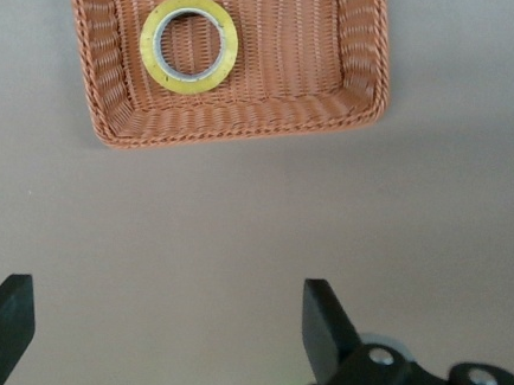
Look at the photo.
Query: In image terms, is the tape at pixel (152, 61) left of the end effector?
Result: yes
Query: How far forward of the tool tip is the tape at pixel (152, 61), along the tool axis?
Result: 374 millimetres
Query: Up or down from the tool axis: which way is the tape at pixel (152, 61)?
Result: up
